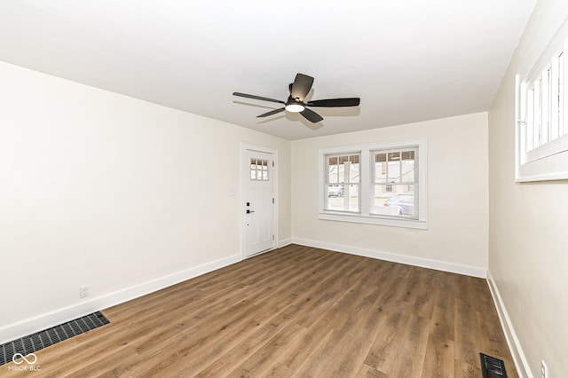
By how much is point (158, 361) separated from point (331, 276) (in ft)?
8.38

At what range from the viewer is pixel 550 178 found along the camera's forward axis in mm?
1293

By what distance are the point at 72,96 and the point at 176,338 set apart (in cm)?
275

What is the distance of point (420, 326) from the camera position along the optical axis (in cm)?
247

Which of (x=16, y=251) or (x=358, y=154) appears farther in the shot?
(x=358, y=154)

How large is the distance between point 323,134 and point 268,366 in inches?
168

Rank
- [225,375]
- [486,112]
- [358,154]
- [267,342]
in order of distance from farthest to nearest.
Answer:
[358,154]
[486,112]
[267,342]
[225,375]

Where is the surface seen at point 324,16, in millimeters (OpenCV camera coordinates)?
(273, -1169, 1658)

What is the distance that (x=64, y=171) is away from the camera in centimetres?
261

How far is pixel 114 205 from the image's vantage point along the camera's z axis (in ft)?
9.77

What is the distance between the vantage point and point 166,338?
2297 millimetres

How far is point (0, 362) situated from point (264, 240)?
12.2 ft

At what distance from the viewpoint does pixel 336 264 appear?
14.4ft

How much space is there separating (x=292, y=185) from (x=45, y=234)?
4400 mm

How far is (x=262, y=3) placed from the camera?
155cm

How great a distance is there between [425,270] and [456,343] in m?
2.08

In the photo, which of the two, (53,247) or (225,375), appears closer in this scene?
(225,375)

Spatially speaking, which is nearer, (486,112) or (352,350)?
(352,350)

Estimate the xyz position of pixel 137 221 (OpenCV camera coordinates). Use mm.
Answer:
(-1909, 421, 3182)

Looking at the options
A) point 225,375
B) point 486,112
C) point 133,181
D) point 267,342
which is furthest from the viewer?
point 486,112

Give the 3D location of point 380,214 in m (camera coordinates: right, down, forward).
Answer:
(1.89, 0.50, 4.81)

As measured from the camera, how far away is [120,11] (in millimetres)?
1617

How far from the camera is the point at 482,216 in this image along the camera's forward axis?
3.78 metres
